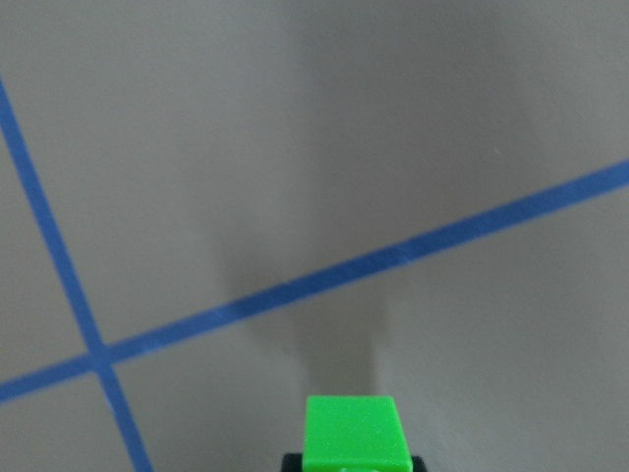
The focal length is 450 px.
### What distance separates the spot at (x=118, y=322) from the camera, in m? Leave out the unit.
0.241

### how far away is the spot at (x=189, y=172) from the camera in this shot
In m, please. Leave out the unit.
0.230

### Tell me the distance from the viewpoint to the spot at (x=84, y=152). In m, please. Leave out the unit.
0.236

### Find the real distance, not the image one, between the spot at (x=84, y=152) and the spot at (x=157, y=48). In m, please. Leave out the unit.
0.066

